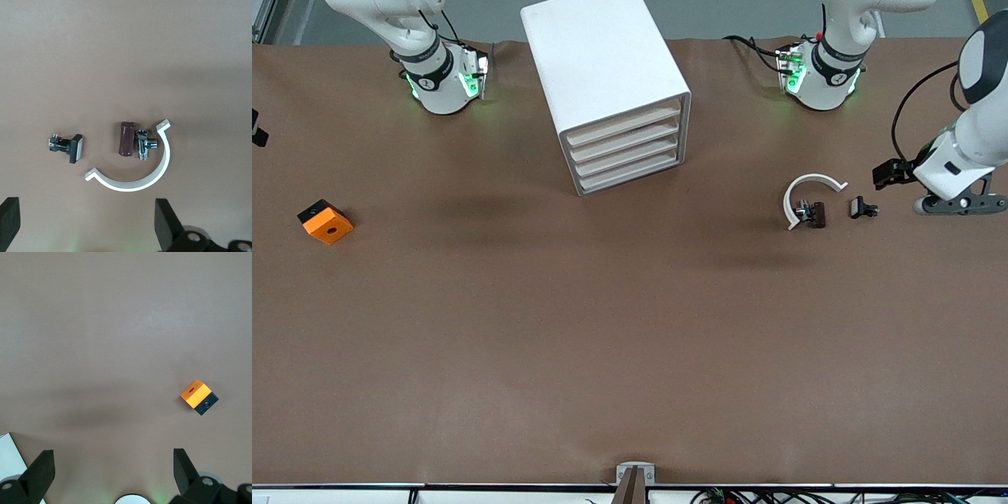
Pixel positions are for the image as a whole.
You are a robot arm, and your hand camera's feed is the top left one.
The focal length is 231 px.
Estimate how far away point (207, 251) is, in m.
0.097
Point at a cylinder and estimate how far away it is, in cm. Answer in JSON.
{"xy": [124, 138], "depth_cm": 42.5}
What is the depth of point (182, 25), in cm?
37.9
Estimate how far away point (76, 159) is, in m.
0.440
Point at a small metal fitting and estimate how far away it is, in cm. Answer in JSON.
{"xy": [143, 144], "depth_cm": 43.4}
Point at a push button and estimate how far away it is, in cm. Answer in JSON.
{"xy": [70, 148], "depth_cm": 43.2}
